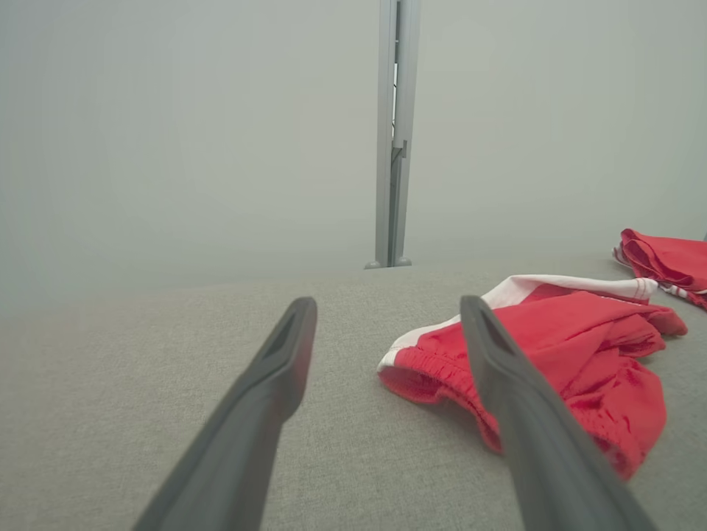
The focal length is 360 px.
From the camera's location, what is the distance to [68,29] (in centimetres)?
57.3

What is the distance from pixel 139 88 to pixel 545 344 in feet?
2.295

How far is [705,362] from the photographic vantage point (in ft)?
0.907

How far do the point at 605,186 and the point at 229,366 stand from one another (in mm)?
948

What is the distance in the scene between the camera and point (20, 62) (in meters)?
0.578

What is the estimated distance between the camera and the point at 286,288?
43.4 cm

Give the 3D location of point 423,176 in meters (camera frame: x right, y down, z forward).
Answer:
(0.151, -0.190, 0.770)

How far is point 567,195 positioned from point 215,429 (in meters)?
0.966

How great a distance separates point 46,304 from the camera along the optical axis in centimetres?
73.3

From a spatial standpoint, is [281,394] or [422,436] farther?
[422,436]

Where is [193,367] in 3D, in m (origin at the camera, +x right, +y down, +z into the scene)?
(-0.127, 0.082, 0.298)

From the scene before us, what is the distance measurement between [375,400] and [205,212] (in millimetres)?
580

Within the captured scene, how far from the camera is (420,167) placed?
2.498 ft

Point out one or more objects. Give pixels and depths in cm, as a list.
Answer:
- garment [571, 346]: 22.2 cm

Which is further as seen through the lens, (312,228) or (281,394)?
(312,228)

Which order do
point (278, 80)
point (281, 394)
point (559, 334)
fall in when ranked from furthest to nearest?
point (278, 80)
point (559, 334)
point (281, 394)

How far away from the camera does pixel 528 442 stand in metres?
0.057

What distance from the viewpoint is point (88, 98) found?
613 millimetres
